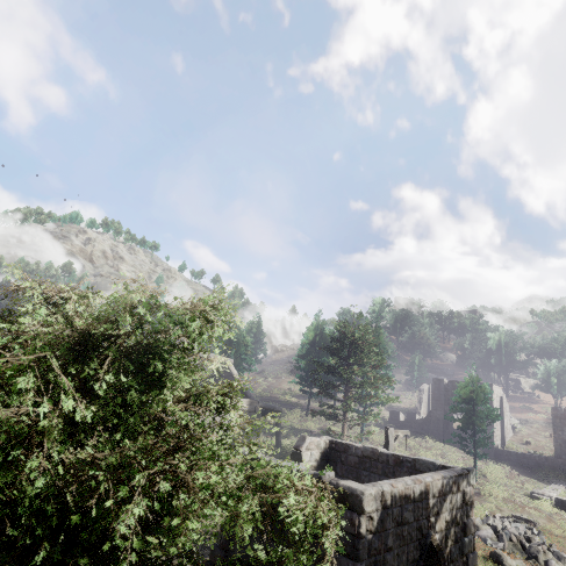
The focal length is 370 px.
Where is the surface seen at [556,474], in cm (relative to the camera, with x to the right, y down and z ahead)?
(2322, 1644, 3077)

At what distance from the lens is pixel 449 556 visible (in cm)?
977

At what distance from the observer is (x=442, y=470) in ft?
35.7

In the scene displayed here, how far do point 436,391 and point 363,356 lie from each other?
1905cm

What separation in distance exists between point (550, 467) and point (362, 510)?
34871 mm

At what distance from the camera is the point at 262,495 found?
4271mm

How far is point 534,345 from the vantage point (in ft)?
229

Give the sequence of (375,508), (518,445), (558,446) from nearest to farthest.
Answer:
(375,508)
(558,446)
(518,445)

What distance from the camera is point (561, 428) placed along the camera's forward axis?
32.1 meters

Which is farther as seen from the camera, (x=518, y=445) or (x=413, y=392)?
(x=413, y=392)

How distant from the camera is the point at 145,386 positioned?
5.41 metres

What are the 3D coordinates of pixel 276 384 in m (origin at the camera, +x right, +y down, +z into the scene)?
(-1.07, 17.75, 64.46)

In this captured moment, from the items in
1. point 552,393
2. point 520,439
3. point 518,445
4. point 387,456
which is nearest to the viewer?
point 387,456

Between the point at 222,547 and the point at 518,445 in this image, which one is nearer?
the point at 222,547

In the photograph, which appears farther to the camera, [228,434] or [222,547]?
[222,547]

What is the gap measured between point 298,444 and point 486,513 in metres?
14.6

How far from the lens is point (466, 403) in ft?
90.4

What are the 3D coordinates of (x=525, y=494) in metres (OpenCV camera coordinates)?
(16.95, 14.86, 25.35)

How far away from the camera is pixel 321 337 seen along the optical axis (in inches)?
1746

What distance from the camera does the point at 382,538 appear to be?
794 cm

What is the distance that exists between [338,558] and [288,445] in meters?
23.9

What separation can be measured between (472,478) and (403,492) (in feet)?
13.4

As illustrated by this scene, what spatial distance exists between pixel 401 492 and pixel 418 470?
4.24 meters
